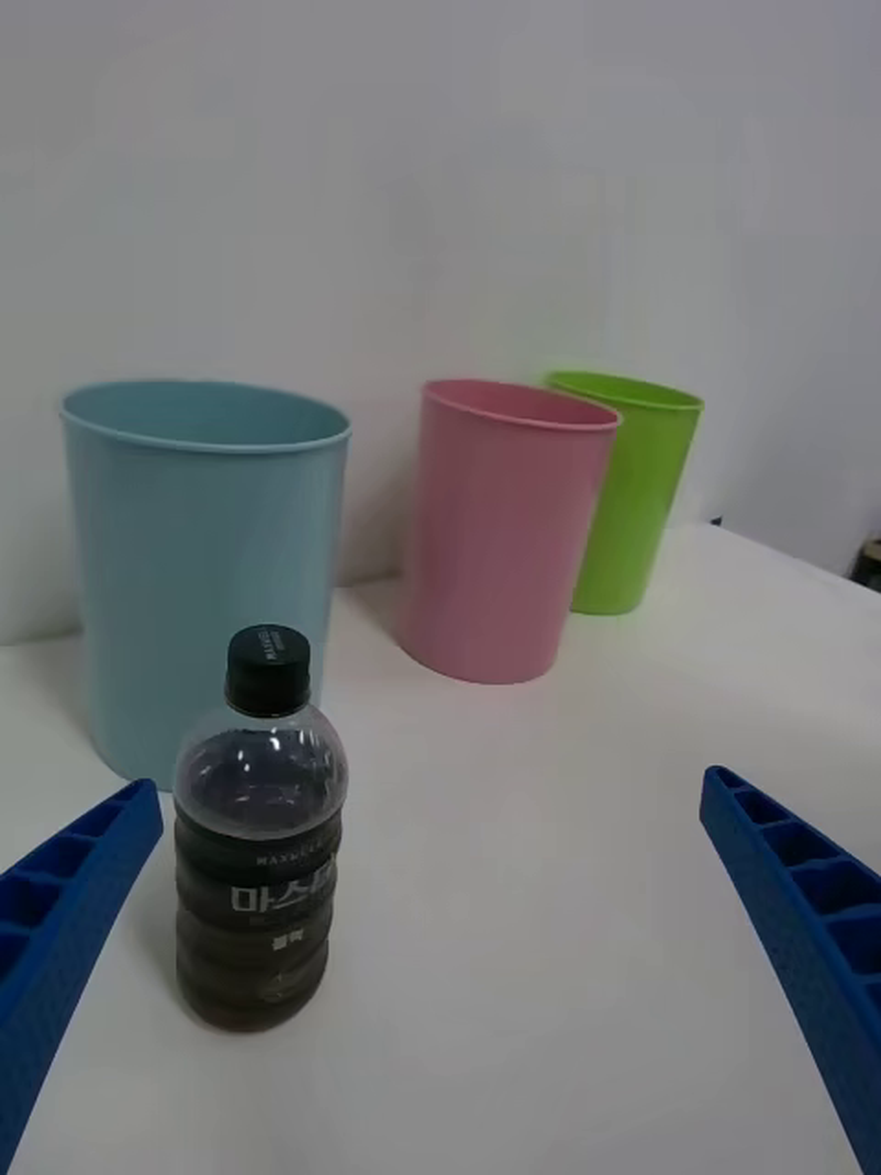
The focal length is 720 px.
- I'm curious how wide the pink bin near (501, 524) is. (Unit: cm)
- 14.3 centimetres
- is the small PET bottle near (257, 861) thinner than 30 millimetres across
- No
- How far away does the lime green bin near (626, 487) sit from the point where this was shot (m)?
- 0.684 metres
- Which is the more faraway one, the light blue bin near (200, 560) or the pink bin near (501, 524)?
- The pink bin
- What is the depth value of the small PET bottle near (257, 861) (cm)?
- 26.7 centimetres
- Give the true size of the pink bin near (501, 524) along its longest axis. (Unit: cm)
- 26.8 centimetres
